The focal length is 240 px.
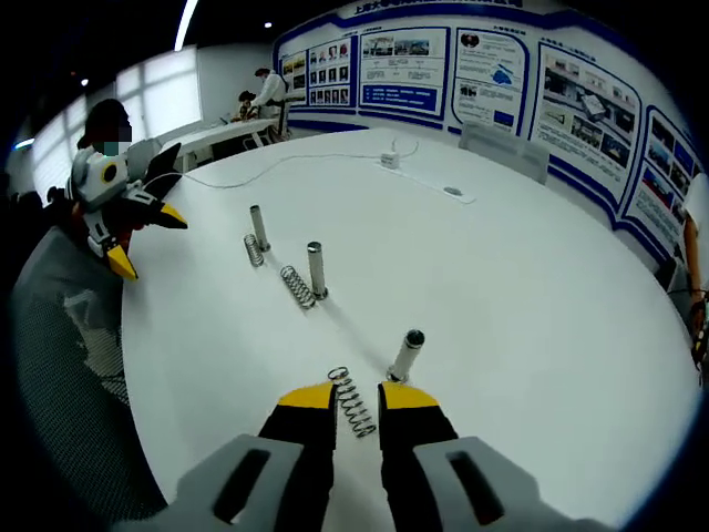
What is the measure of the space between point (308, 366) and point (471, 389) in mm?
132

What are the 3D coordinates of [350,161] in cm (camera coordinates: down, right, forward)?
(-28.9, -2.3, 55.6)

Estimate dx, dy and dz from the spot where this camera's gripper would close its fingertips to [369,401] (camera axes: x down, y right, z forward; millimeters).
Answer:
(31, 3, 25)

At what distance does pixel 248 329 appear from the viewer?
0.188 meters

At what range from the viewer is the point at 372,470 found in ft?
0.367

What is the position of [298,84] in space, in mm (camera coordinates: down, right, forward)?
(-3145, -1017, 2860)

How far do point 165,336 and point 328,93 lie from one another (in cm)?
359.5

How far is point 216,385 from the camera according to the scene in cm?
14.5

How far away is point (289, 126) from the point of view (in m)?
3.648

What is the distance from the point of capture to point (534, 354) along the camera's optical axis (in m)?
0.174

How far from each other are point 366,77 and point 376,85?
20.8 centimetres

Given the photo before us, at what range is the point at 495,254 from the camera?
289 mm

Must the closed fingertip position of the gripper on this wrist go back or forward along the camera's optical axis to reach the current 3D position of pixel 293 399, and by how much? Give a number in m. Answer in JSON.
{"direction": "back", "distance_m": 0.044}

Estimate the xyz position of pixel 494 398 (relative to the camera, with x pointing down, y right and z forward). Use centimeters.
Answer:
(10.2, 11.0, 14.7)

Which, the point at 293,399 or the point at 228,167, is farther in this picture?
the point at 228,167

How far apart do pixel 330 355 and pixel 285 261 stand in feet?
0.423

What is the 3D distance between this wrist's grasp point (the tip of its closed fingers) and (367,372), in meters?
0.044

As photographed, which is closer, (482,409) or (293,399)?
(293,399)

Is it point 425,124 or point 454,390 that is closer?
point 454,390

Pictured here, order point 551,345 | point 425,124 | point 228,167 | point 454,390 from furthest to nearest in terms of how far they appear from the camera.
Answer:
point 425,124 → point 228,167 → point 551,345 → point 454,390

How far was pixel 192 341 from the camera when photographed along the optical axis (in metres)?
0.169

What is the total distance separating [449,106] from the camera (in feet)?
5.504

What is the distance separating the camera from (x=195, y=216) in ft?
1.111

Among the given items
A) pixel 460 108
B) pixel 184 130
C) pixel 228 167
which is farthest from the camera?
pixel 184 130

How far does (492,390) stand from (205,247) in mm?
371

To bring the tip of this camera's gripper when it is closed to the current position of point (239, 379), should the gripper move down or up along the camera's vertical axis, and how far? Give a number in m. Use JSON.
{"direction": "down", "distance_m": 0.022}

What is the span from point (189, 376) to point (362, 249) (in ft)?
0.755
